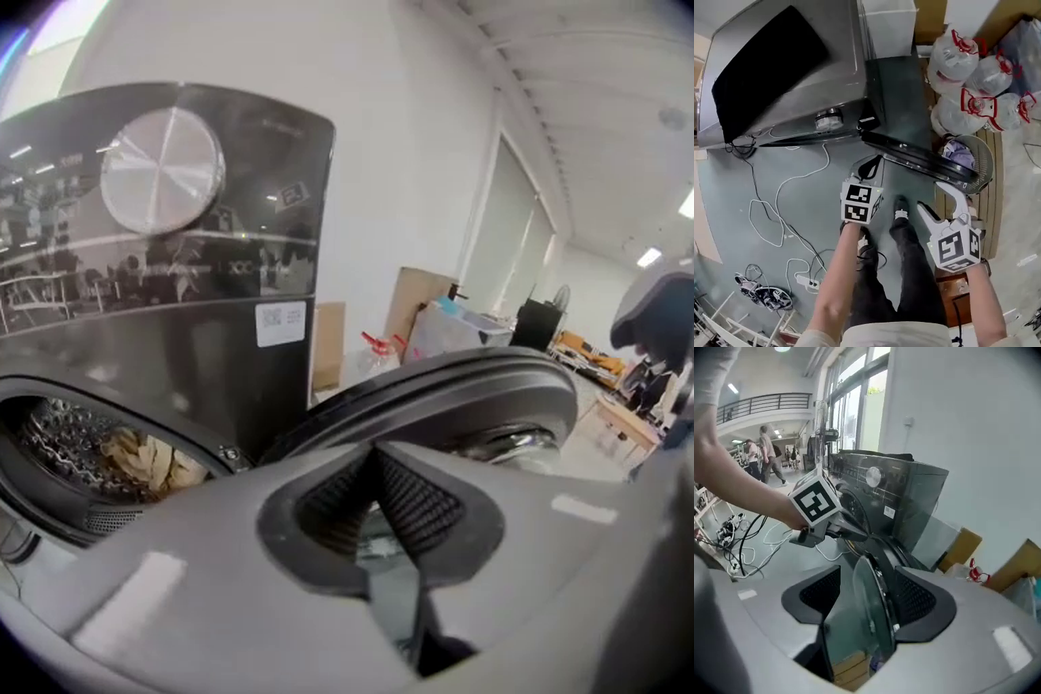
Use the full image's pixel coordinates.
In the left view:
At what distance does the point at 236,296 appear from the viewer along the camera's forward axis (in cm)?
11.9

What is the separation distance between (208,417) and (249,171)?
0.571ft

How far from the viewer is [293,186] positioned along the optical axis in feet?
0.342

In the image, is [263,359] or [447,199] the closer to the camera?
[263,359]

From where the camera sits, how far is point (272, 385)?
0.552ft

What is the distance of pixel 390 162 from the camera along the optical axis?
742 mm

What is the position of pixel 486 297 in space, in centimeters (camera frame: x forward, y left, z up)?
(201.6, -159.3, 57.7)

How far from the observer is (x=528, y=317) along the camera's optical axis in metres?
1.561

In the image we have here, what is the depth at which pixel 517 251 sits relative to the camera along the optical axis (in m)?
2.027

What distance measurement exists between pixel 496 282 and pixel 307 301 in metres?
2.713

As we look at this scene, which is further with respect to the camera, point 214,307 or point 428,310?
point 428,310

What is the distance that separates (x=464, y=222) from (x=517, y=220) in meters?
1.503

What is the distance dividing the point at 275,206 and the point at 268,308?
0.065m

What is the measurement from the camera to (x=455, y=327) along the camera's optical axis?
1.043 m

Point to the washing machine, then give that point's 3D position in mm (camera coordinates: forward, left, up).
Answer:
(198, 204), at (75, 73, 68)

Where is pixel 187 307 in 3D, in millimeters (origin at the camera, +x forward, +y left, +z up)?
(105, 94, 23)

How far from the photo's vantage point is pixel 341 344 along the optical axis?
106.0cm
